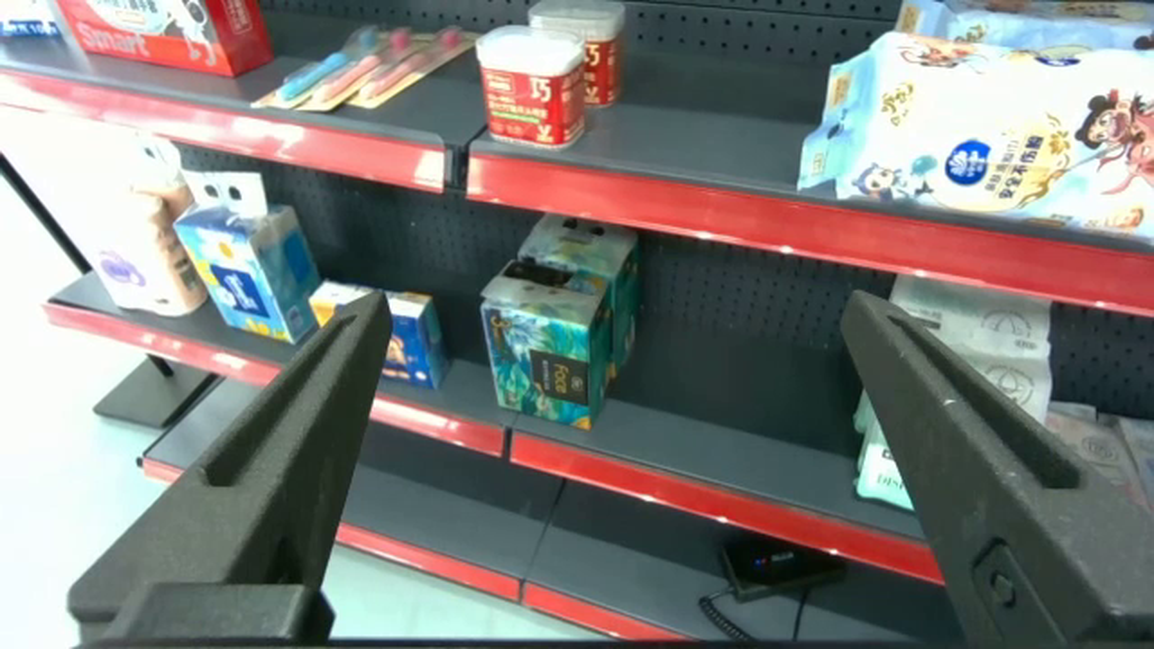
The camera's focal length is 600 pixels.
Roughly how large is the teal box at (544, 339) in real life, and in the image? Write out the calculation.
True span ~ 18.7 cm
Endpoints: (537, 415), (551, 269)
Span in the image = sqrt((551 - 537)**2 + (415 - 269)**2) = 147 px
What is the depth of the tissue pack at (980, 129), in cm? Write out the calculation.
True span ~ 10.7 cm
Endpoints: (975, 212), (987, 45)
Span in the image = sqrt((987 - 975)**2 + (212 - 45)**2) = 167 px
Depth = focal length * true span / span in the image = 600 * 10.7 / 167 = 38.4 cm
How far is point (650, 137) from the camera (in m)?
0.51
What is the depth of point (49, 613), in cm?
95.1
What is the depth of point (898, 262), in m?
0.44
